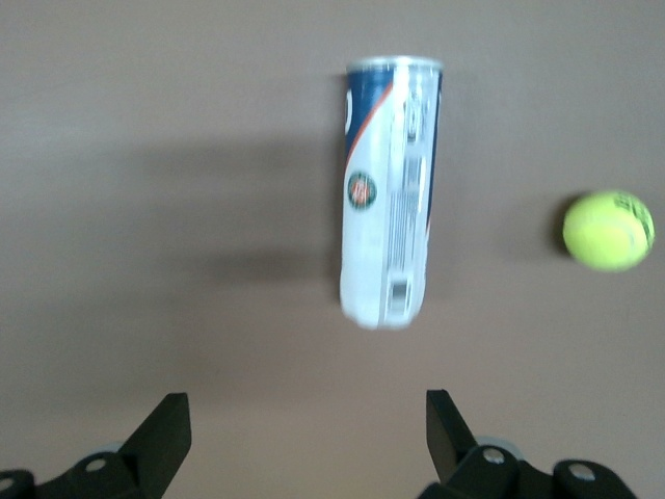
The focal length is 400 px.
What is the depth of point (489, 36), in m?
0.333
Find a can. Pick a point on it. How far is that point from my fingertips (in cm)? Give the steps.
Where the fingertips would meet: at (308, 397), depth ≈ 16.4 cm
Can: at (393, 93), depth ≈ 28.2 cm
Forward = object depth - fingertip depth = 28.2 - 16.4 = 11.8 cm
Right of the fingertips ≈ 5.2 cm
Down from the fingertips ≈ -17.1 cm
Straight-line distance = sqrt(forward^2 + right^2 + down^2) = sqrt(11.8^2 + 5.2^2 + (-17.1)^2) = 21.4 cm
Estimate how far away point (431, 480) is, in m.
0.466
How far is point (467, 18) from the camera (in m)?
0.329
